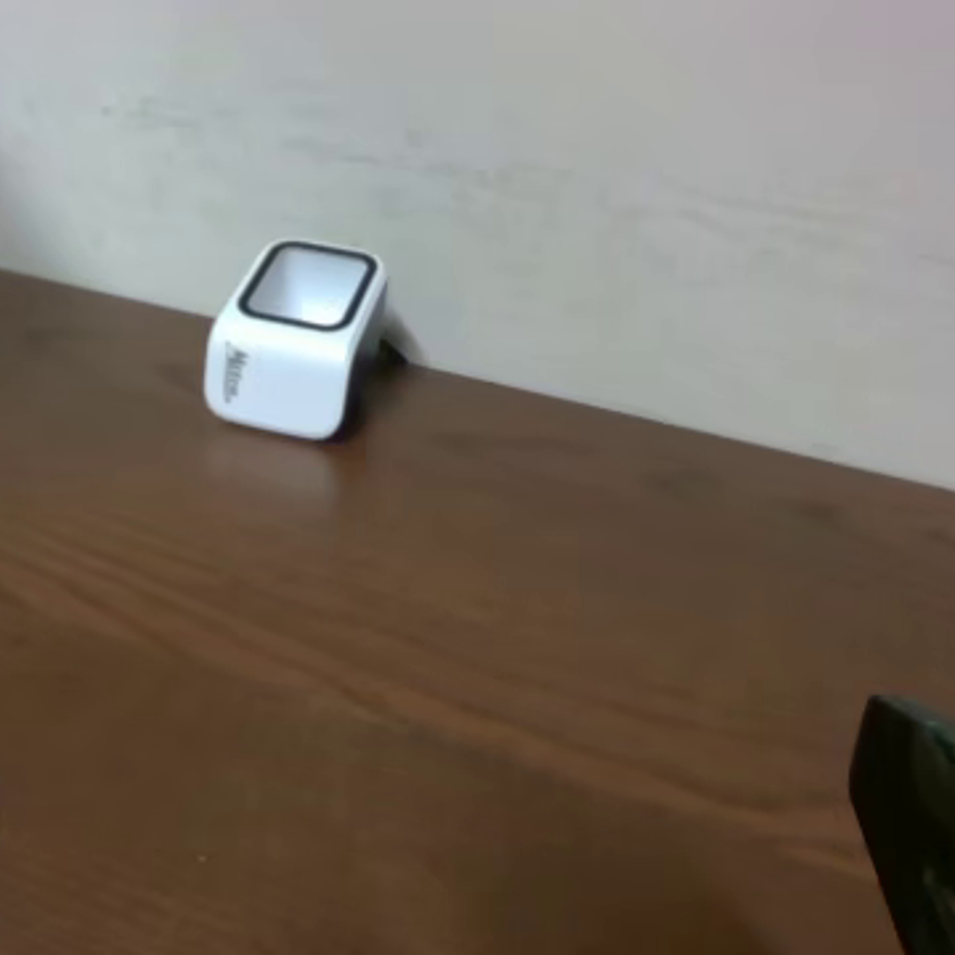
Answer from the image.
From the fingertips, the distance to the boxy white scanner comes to 416 mm.
